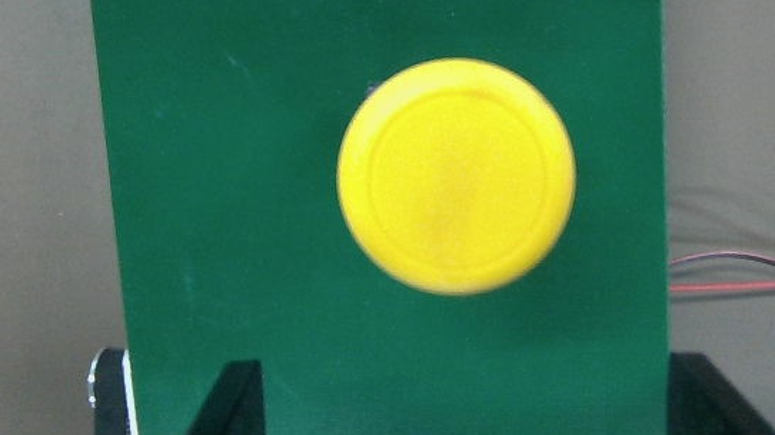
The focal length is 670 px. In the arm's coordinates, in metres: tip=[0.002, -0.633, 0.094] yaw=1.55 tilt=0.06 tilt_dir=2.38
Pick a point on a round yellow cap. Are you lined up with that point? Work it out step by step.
Round yellow cap: pixel (455, 176)
Going straight down, the gripper lands at: (451, 336)
Gap right in the image ≈ -0.002 m
Gap up in the image ≈ 0.049 m
Image right, in the arm's axes = (cos(yaw), sin(yaw)) = (cos(1.55), sin(1.55)) = (0.021, 1.000)
Image up, in the arm's axes = (-sin(yaw), cos(yaw)) = (-1.000, 0.021)
Move = gap right × image right + gap up × image up = -0.002 × (0.021, 1.000) + 0.049 × (-1.000, 0.021) = (-0.049, -0.001) m
Target = tip + move = (0.002, -0.633) + (-0.049, -0.001) = (-0.047, -0.634) m
Distance to move = √((-0.049)² + (-0.001)²) = 0.049 m
Lined up (within 0.02 m)? 0.049 ≥ 0.02, so no
